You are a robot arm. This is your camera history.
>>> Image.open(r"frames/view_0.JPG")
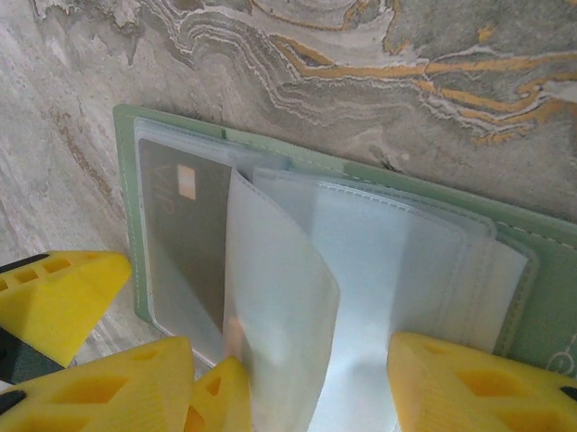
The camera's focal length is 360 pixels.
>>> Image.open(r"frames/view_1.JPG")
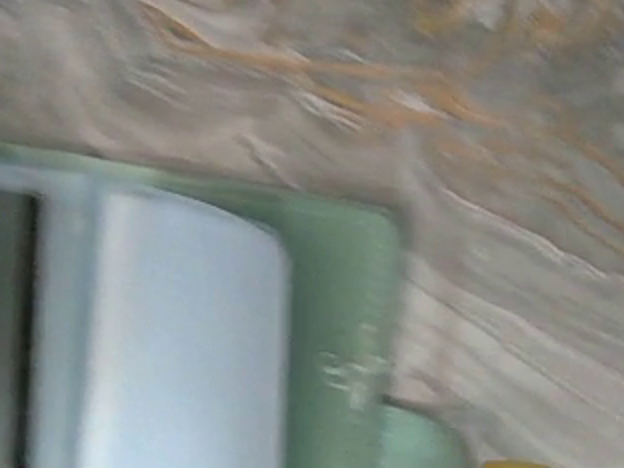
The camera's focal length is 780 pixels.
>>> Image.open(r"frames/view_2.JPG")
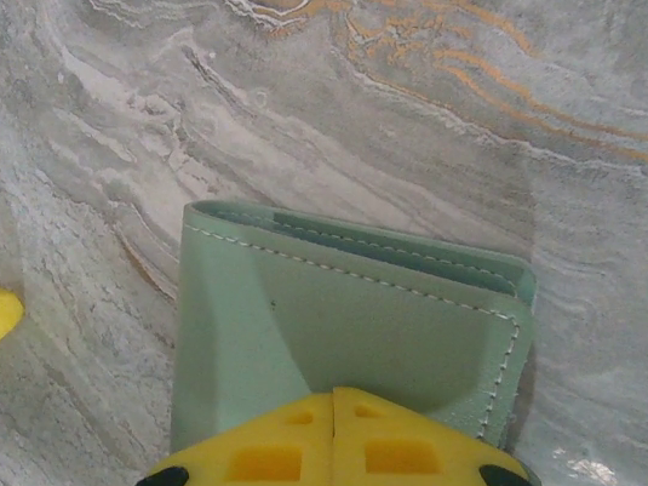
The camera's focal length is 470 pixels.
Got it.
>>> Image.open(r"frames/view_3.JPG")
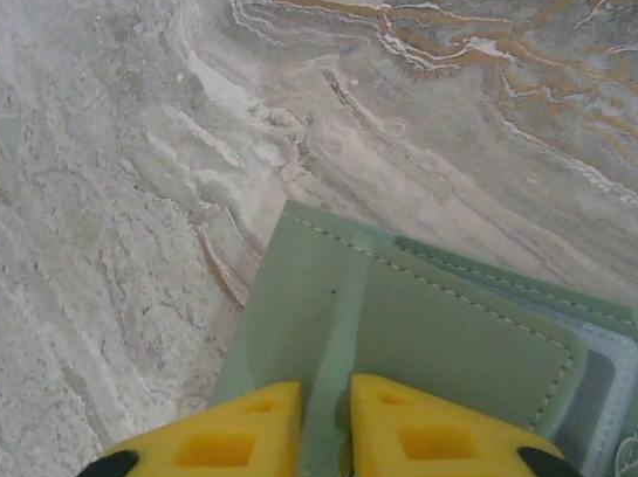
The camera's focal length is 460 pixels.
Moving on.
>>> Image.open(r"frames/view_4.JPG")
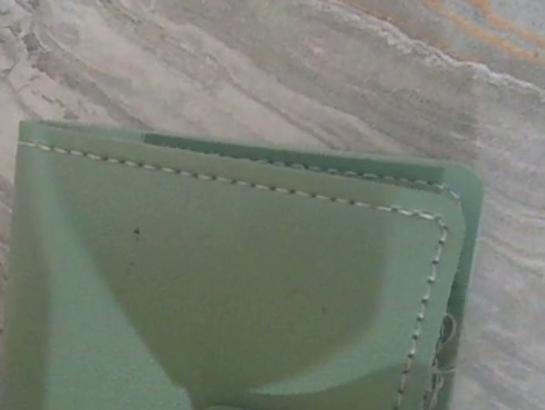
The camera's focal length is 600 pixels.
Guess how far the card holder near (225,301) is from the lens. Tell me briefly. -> 92 mm, roughly.
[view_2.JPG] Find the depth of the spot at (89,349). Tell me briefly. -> 148 mm.
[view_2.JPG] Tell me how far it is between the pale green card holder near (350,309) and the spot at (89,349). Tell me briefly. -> Approximately 99 mm.
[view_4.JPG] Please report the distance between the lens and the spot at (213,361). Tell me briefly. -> The spot at (213,361) sits about 94 mm away.
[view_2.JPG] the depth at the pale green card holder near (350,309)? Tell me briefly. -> The depth is 92 mm.
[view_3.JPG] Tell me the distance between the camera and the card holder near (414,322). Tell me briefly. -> About 88 mm from the camera.
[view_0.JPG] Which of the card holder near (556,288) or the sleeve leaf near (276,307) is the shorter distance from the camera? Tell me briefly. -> The card holder is closer.
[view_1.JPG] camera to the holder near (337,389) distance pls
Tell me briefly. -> Depth: 171 mm.
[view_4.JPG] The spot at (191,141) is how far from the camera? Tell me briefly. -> Around 106 mm.
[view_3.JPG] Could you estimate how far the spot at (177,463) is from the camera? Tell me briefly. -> The camera is 65 mm from the spot at (177,463).
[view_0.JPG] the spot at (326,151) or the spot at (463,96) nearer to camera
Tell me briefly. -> The spot at (463,96).
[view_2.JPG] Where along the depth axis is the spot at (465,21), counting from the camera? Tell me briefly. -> Around 89 mm.
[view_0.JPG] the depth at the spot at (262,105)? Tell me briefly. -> The spot at (262,105) sits about 109 mm away.
